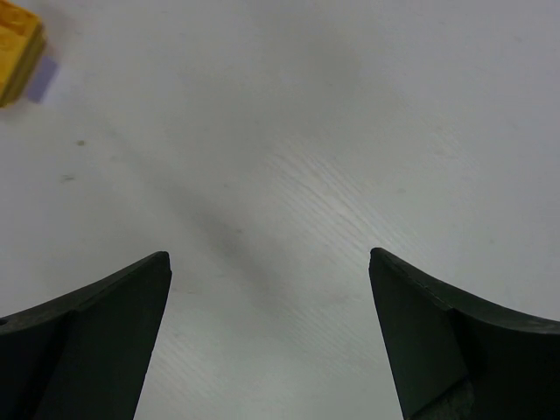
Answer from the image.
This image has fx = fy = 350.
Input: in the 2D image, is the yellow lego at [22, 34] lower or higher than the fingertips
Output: higher
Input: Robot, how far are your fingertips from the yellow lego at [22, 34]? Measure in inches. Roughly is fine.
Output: 9 in
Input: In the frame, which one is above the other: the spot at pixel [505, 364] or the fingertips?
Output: the fingertips
